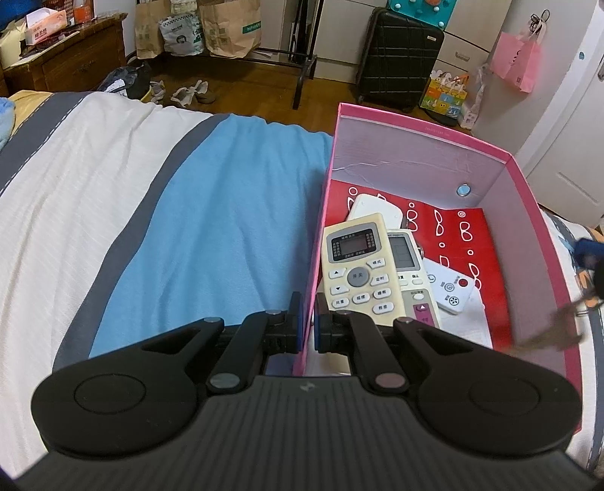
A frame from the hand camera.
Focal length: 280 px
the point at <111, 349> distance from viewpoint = 18.0 centimetres
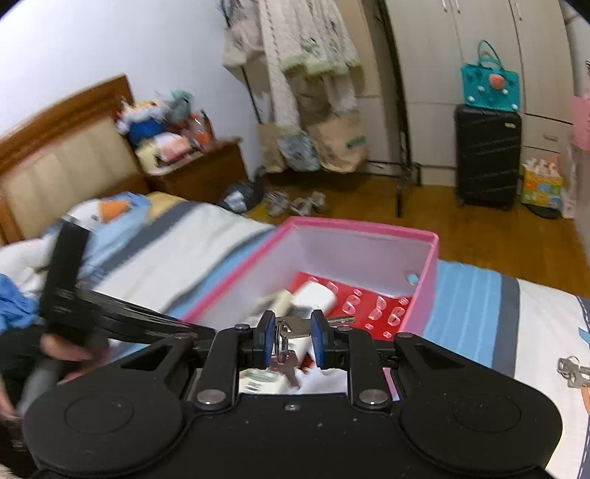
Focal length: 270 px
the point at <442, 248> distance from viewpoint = 103.7 centimetres
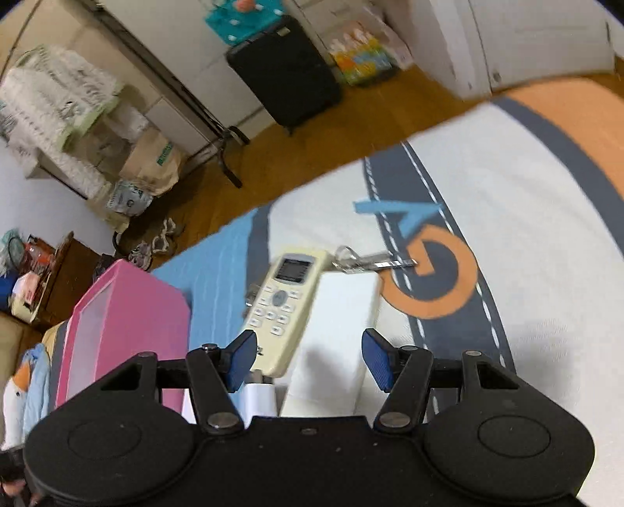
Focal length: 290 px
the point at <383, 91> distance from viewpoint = 112.4 centimetres
